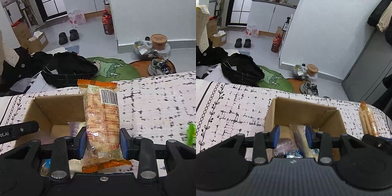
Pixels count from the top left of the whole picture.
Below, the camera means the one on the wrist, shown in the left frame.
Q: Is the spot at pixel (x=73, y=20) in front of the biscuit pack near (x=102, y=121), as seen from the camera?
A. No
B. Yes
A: A. No
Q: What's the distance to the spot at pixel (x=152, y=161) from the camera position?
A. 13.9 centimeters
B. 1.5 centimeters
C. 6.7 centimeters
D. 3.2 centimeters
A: C. 6.7 centimeters
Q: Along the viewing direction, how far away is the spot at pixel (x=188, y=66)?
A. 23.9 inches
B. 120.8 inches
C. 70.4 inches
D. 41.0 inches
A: D. 41.0 inches
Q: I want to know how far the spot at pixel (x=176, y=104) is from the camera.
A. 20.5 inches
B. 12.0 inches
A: B. 12.0 inches
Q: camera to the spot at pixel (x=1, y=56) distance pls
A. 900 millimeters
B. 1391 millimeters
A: A. 900 millimeters
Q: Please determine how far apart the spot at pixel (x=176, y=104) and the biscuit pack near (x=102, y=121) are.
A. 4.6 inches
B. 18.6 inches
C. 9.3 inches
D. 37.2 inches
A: C. 9.3 inches
